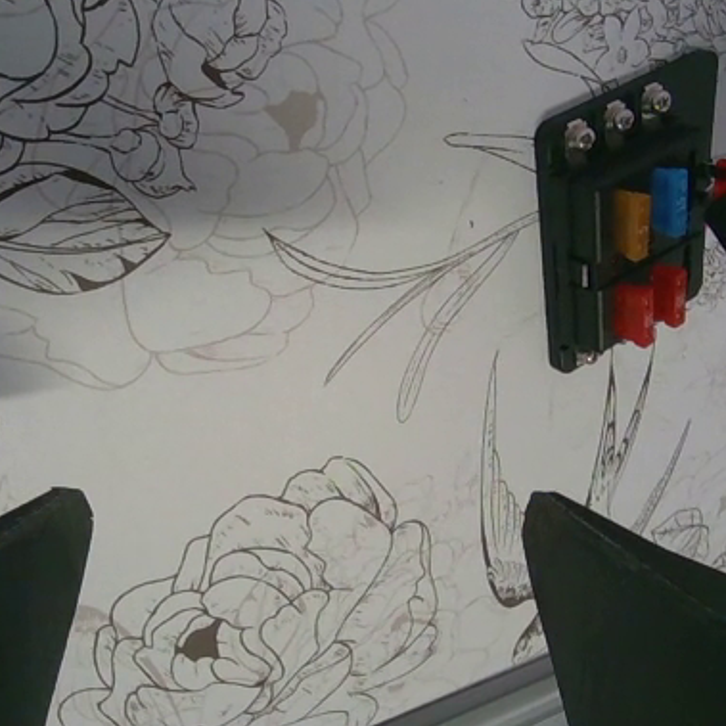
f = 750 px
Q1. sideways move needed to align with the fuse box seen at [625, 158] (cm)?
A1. 9.5 cm to the right

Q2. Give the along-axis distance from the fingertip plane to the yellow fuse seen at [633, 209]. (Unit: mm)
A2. 95 mm

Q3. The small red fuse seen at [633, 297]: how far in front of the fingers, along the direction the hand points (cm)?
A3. 8.9 cm

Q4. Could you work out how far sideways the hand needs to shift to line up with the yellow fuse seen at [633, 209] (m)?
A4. 0.096 m to the right

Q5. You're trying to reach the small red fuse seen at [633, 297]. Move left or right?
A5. right

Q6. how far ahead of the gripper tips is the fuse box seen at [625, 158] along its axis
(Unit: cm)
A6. 11.0 cm

